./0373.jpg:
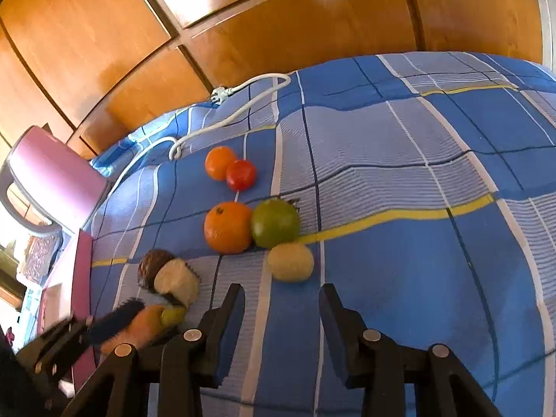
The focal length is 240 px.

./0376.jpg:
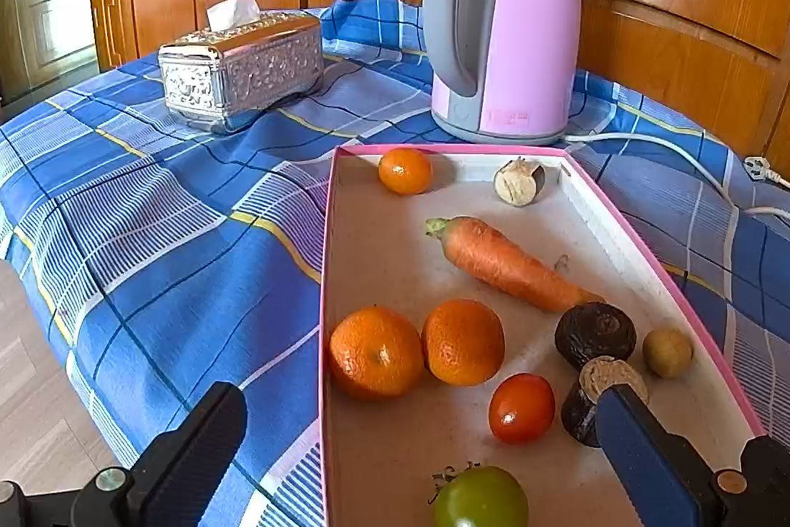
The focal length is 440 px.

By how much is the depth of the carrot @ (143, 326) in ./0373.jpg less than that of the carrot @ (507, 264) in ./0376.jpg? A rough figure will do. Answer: 11 cm
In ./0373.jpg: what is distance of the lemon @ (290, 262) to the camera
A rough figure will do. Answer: 14 cm
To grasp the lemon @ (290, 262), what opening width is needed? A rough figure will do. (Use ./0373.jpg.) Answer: 3 cm
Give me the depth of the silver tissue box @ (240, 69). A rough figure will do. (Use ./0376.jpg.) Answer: 39 cm
